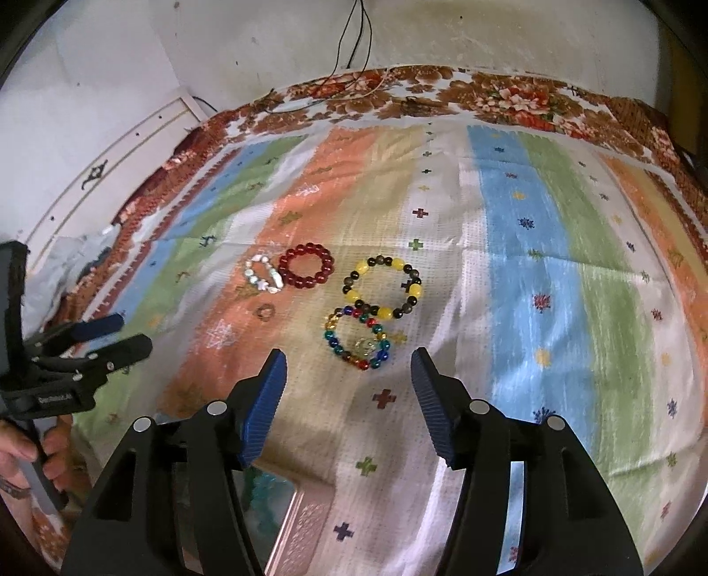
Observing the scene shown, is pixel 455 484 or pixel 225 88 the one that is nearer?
pixel 455 484

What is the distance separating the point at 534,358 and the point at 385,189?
300 millimetres

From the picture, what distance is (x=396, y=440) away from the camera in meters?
0.18

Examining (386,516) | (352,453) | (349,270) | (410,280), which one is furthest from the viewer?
(349,270)

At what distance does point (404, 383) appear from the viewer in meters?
0.21

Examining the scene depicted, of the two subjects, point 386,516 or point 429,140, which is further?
point 429,140

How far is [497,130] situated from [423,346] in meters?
0.52

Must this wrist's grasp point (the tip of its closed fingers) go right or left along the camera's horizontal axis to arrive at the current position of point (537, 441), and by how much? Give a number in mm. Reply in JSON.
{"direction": "right", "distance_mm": 50}

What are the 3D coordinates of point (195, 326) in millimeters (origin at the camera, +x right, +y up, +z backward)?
(-194, -45, -294)

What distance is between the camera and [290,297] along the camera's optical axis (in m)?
0.30

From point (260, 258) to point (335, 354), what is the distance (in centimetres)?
18.0

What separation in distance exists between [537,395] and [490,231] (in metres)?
0.19

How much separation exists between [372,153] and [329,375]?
407 mm

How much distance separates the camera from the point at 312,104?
2.417ft

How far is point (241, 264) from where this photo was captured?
350 millimetres

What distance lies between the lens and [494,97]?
54.4 cm

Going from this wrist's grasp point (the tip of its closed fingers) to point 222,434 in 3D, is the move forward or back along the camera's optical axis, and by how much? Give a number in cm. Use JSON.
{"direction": "back", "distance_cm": 6.9}

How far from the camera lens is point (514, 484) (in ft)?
0.46

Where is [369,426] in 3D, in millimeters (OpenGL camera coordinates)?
(13, -108, -197)

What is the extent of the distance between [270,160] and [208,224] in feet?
0.73

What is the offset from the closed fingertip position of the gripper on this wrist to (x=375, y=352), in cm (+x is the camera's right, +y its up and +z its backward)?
(1.9, -1.9, -10.9)

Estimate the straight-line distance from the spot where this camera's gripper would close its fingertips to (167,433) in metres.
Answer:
0.09

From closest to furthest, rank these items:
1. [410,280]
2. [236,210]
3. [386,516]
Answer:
1. [386,516]
2. [410,280]
3. [236,210]

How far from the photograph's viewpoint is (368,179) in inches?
16.18

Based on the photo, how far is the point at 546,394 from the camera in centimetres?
17.6

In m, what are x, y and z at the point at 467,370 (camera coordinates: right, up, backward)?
(0.095, -0.066, -0.205)

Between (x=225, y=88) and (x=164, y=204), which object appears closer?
(x=164, y=204)
